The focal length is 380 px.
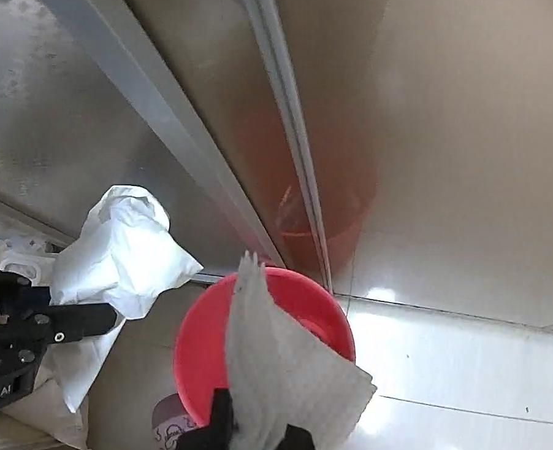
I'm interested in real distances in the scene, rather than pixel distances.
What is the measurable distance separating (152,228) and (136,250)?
0.049 ft

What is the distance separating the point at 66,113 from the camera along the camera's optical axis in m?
0.20

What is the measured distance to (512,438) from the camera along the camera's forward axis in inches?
20.43

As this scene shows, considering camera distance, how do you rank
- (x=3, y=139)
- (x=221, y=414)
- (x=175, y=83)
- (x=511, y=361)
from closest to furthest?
(x=221, y=414) → (x=175, y=83) → (x=3, y=139) → (x=511, y=361)

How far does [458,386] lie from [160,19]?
2.233 ft

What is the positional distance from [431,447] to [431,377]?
0.13m

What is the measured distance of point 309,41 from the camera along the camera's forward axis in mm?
140

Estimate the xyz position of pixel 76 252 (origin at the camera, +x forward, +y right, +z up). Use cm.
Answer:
(18.6, -10.9, -1.1)

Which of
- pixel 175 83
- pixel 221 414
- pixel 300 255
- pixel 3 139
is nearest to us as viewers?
pixel 221 414

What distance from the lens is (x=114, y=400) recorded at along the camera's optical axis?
2.071 ft

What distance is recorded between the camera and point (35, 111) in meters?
0.19

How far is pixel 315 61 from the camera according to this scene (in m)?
0.15

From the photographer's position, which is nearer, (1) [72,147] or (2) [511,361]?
(1) [72,147]

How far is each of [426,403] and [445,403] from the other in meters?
0.04

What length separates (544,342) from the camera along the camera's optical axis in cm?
57.1

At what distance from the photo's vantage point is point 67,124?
0.21 meters

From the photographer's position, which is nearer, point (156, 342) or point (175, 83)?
point (175, 83)

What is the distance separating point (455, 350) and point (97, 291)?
0.62 metres

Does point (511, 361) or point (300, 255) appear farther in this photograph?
point (511, 361)

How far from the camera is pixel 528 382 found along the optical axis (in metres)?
0.55

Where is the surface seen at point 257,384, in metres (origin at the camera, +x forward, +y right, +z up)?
(0.098, -0.005, -0.044)

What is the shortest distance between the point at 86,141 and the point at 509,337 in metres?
0.72

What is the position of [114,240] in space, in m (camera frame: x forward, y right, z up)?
(0.188, -0.086, -0.006)
